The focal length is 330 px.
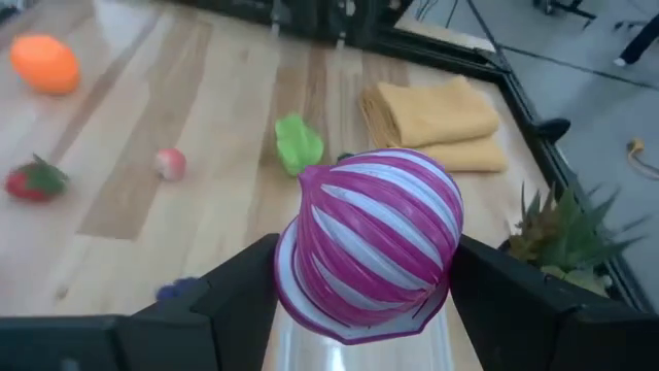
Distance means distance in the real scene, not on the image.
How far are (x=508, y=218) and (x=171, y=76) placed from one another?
0.455 m

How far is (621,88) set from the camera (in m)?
3.040

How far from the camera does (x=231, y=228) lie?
1.026ft

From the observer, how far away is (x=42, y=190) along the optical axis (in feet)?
0.886

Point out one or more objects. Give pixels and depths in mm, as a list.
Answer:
- magenta-and-white striped toy onion [376, 242]: 77 mm

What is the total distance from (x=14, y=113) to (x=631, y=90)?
421.1cm

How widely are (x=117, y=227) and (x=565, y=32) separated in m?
4.520

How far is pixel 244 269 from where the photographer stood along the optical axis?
0.254 ft

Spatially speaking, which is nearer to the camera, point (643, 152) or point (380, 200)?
point (380, 200)

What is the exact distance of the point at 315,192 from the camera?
0.087 meters

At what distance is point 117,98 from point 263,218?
0.724 ft

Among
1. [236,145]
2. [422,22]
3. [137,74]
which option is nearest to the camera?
[236,145]

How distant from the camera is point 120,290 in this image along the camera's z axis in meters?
0.257

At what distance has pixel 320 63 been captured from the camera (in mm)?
518

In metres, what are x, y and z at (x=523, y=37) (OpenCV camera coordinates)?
(1.821, -1.420, 3.136)

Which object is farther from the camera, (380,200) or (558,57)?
(558,57)

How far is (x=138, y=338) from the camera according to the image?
3.9 centimetres

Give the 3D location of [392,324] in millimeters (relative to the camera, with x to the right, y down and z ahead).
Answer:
(17, 38, 93)
